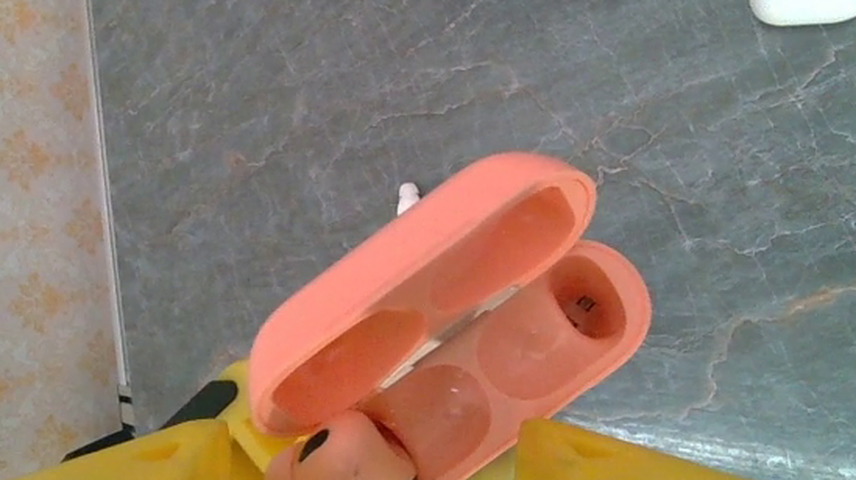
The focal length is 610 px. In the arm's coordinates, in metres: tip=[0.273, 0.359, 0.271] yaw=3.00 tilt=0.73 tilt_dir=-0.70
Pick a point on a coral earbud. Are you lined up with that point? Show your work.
Coral earbud: pixel (350, 472)
Going straight down, the gripper lands at: (378, 444)
Gap right in the image ≈ -0.003 m
Gap up in the image ≈ -0.005 m
Image right, in the arm's axes = (cos(yaw), sin(yaw)) = (cos(3.00), sin(3.00)) = (-0.990, 0.141)
Image up, in the arm's axes = (-sin(yaw), cos(yaw)) = (-0.141, -0.990)
Move = gap right × image right + gap up × image up = -0.003 × (-0.990, 0.141) + (-0.005) × (-0.141, -0.990) = (0.004, 0.005) m
Target = tip + move = (0.273, 0.359) + (0.004, 0.005) = (0.277, 0.364) m
Length of the move = √(0.004² + 0.005²) = 0.006 m
Lined up (within 0.02 m)? 0.006 < 0.02, so yes
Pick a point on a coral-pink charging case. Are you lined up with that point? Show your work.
Coral-pink charging case: pixel (474, 317)
Going straight down, the gripper lands at: (378, 444)
Gap right in the image ≈ 0.008 m
Gap up in the image ≈ 0.018 m
Image right, in the arm's axes = (cos(yaw), sin(yaw)) = (cos(3.00), sin(3.00)) = (-0.990, 0.141)
Image up, in the arm's axes = (-sin(yaw), cos(yaw)) = (-0.141, -0.990)
Move = gap right × image right + gap up × image up = 0.008 × (-0.990, 0.141) + 0.018 × (-0.141, -0.990) = (-0.010, -0.017) m
Target = tip + move = (0.273, 0.359) + (-0.010, -0.017) = (0.263, 0.342) m
Length of the move = √((-0.010)² + (-0.017)²) = 0.01972 m
Lined up (within 0.02 m)? 0.01972 < 0.02, so yes
